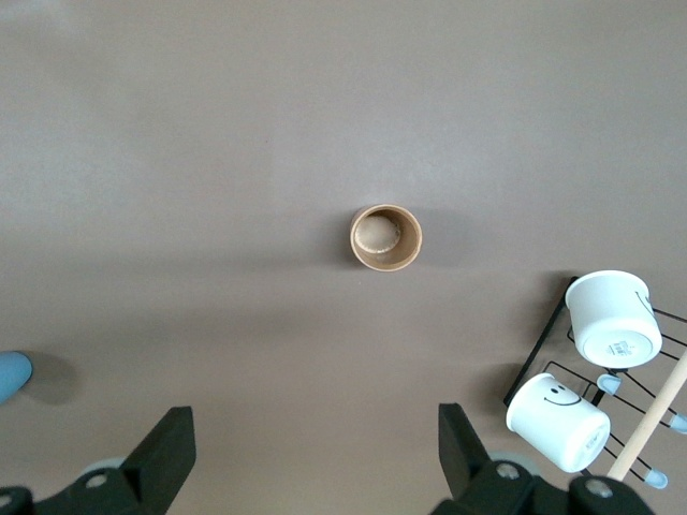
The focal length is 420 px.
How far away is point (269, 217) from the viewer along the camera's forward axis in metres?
0.599

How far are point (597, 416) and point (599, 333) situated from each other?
0.335ft

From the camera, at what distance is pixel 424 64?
0.569m

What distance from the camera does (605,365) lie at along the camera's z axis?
503 millimetres

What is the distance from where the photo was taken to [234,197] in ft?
1.951

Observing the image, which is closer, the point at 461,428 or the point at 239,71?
the point at 461,428

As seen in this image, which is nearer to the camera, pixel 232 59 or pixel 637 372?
pixel 232 59

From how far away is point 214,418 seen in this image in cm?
64.5

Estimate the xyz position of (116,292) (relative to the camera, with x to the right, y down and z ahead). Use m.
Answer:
(-0.342, 0.049, 0.615)

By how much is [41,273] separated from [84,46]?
0.329 meters

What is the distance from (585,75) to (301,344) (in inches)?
21.93

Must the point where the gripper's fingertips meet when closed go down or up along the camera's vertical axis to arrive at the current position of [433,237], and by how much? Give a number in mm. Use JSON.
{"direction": "up", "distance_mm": 91}

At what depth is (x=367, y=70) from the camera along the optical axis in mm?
570

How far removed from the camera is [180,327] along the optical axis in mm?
623

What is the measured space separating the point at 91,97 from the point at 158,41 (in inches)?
4.81

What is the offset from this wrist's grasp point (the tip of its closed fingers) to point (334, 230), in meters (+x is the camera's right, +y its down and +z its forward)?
(-0.006, -0.102, 0.438)

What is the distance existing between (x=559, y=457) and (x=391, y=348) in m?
0.253

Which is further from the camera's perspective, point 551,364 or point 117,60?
point 551,364

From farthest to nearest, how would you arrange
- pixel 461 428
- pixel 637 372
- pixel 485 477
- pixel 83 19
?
pixel 637 372
pixel 83 19
pixel 461 428
pixel 485 477

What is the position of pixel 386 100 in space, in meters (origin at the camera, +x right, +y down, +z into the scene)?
(0.057, -0.221, 0.575)

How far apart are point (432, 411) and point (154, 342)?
439mm

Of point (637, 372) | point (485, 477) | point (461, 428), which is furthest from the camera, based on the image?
point (637, 372)

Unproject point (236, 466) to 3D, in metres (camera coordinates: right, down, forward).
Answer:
(-0.174, 0.330, 0.657)

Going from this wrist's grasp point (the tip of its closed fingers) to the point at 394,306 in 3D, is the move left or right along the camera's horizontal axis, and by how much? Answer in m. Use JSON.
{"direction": "right", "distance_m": 0.083}

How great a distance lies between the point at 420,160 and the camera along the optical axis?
58.7cm

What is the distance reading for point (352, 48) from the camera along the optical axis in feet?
1.857

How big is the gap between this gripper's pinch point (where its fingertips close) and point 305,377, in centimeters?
48.9
